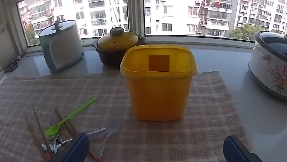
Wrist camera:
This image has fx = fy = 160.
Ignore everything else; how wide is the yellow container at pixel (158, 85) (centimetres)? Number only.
12.2
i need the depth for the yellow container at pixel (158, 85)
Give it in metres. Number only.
0.288
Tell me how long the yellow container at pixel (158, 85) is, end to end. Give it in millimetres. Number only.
174
